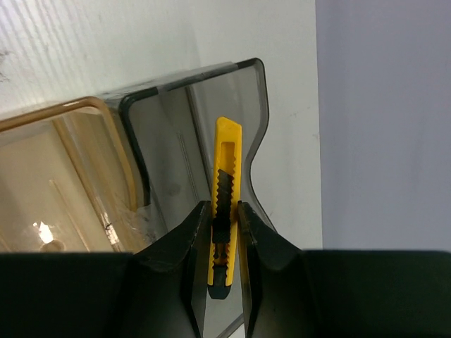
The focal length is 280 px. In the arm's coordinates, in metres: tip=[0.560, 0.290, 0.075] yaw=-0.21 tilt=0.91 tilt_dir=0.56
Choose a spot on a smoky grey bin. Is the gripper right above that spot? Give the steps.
Smoky grey bin: at (176, 134)
Spot straight below the gripper: (165, 181)
Gap right in the image ~ 0.011 m
Gap up in the image ~ 0.032 m
Image right, in the arm's axes = (cos(yaw), sin(yaw)) = (cos(-0.21), sin(-0.21)) = (0.978, -0.208)
Image up, in the arm's axes = (-sin(yaw), cos(yaw)) = (0.208, 0.978)
Move = gap right * image right + gap up * image up = 0.011 * (0.978, -0.208) + 0.032 * (0.208, 0.978) = (0.017, 0.029) m
New position = tip + move = (0.560, 0.290) + (0.017, 0.029) = (0.577, 0.319) m
Distance to move = sqrt(0.017**2 + 0.029**2) = 0.034 m
Lined up (within 0.02 m)? 0.034 >= 0.02, so no
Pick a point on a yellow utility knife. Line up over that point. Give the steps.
Yellow utility knife: at (227, 158)
Spot straight below the gripper: (165, 181)
Gap right in the image ~ -0.004 m
Gap up in the image ~ 0.028 m
Image right, in the arm's axes = (cos(yaw), sin(yaw)) = (cos(-0.21), sin(-0.21)) = (0.978, -0.208)
Image up, in the arm's axes = (-sin(yaw), cos(yaw)) = (0.208, 0.978)
Move = gap right * image right + gap up * image up = -0.004 * (0.978, -0.208) + 0.028 * (0.208, 0.978) = (0.002, 0.028) m
New position = tip + move = (0.560, 0.290) + (0.002, 0.028) = (0.562, 0.318) m
Distance to move = sqrt(0.002**2 + 0.028**2) = 0.028 m
Lined up before moving (within 0.02 m)? 0.028 >= 0.02, so no
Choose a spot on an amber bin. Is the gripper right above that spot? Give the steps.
Amber bin: at (63, 169)
Spot straight below the gripper: (165, 181)
Gap right in the image ~ -0.060 m
Gap up in the image ~ 0.020 m
Image right, in the arm's axes = (cos(yaw), sin(yaw)) = (cos(-0.21), sin(-0.21)) = (0.978, -0.208)
Image up, in the arm's axes = (-sin(yaw), cos(yaw)) = (0.208, 0.978)
Move = gap right * image right + gap up * image up = -0.060 * (0.978, -0.208) + 0.020 * (0.208, 0.978) = (-0.055, 0.032) m
New position = tip + move = (0.560, 0.290) + (-0.055, 0.032) = (0.505, 0.322) m
Distance to move = sqrt((-0.055)**2 + 0.032**2) = 0.064 m
Lined up (within 0.02 m)? 0.064 >= 0.02, so no
